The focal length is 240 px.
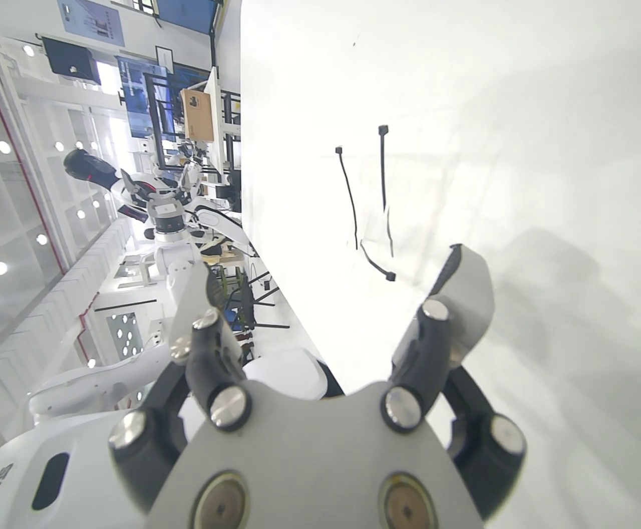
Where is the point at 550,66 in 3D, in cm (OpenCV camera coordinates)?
(9.8, -8.1, 9.7)

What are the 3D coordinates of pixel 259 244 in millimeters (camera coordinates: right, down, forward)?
(-164, -25, 585)

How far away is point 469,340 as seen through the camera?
0.233 feet

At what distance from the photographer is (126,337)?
4660mm

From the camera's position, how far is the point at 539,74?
0.100 m

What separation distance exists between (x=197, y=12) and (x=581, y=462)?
5477 mm

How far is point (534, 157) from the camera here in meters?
0.105

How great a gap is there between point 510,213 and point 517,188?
12 mm

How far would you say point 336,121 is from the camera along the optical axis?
24.2 cm

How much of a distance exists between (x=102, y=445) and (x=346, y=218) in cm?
52.7

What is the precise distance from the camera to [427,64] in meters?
0.146

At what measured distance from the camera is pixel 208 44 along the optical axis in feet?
13.362

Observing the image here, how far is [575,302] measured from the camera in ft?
0.320

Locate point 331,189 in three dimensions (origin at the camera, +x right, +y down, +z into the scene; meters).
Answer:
(0.010, -0.076, 0.264)

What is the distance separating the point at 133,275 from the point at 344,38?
634.8 cm

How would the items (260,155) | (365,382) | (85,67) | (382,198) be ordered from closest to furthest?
(382,198) < (365,382) < (260,155) < (85,67)

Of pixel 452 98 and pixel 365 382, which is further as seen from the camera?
pixel 365 382

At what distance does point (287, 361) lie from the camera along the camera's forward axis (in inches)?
22.73

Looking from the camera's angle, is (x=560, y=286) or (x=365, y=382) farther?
(x=365, y=382)

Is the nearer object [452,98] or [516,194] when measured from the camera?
[516,194]

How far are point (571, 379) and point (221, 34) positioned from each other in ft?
16.439

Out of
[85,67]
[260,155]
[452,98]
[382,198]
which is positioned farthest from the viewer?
[85,67]

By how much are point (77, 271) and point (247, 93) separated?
17.901 feet
